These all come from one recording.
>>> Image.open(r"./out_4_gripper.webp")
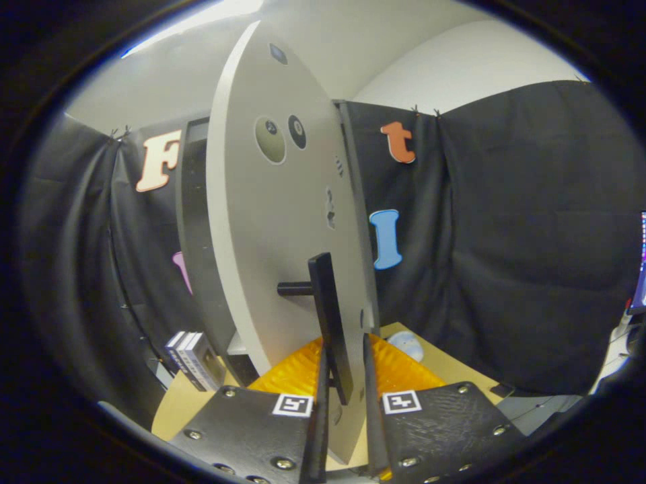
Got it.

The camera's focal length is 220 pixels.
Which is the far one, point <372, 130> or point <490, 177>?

point <372, 130>

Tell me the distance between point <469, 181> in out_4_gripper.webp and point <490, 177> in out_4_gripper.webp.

The distance is about 14.2 centimetres.

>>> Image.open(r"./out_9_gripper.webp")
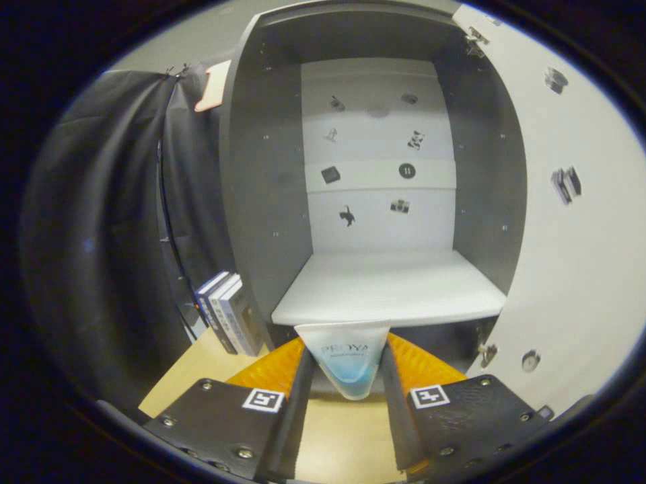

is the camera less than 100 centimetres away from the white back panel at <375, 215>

Yes.

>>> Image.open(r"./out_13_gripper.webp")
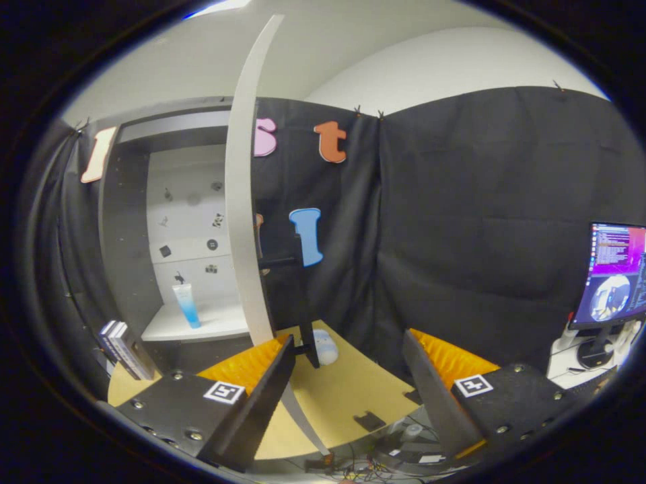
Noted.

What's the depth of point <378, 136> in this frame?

It's 116.4 centimetres away.

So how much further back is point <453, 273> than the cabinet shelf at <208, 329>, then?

It's 33.4 centimetres farther away.

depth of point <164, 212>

Roughly 64.3 centimetres.

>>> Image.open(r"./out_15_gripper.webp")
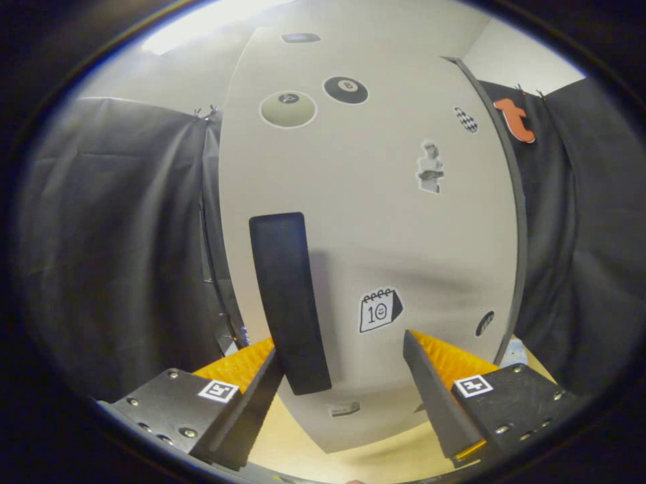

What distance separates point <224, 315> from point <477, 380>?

Close to 101.6 centimetres.

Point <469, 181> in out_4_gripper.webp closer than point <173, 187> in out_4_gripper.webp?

No.

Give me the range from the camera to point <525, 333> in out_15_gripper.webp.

63.4 centimetres or so.

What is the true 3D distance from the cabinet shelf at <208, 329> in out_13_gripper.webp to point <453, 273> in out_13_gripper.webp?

It comes to 94.5 centimetres.

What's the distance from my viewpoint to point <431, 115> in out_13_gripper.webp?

It's roughly 82.0 centimetres from the lens.

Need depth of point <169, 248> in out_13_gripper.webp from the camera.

65.4 centimetres.

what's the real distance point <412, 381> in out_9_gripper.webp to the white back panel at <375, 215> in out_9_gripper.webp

I get 47.9 centimetres.

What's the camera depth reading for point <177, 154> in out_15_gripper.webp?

Somewhere near 74.3 centimetres.

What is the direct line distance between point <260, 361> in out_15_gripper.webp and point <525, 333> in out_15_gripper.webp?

About 122.3 centimetres.

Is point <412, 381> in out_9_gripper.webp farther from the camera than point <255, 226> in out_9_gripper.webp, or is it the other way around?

The more distant is point <255, 226> in out_9_gripper.webp.

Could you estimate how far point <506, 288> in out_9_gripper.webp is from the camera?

Maybe 24.9 centimetres.

